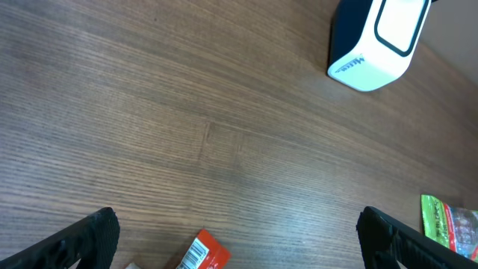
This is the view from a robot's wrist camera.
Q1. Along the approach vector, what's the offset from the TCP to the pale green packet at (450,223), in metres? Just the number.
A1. 0.186

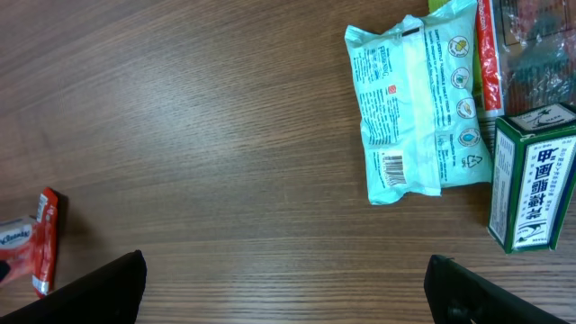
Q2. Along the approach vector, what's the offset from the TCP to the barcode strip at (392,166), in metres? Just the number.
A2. 0.113

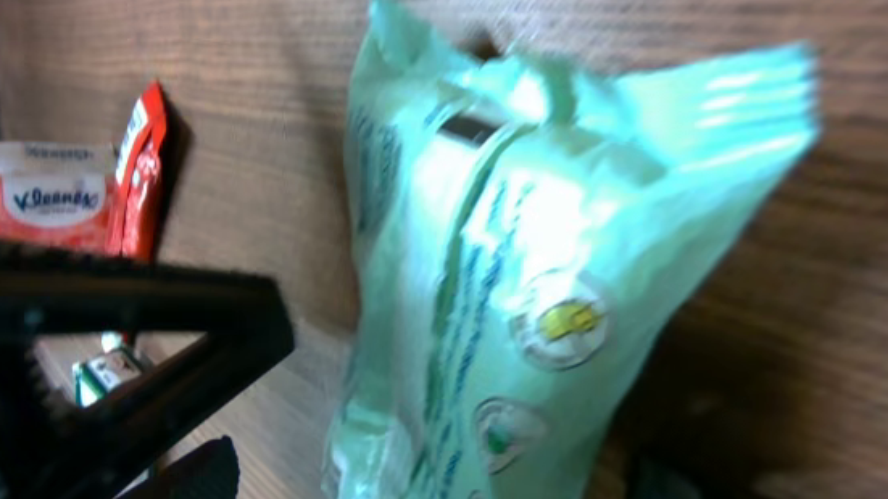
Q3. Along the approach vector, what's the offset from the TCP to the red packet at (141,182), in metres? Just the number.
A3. 0.127

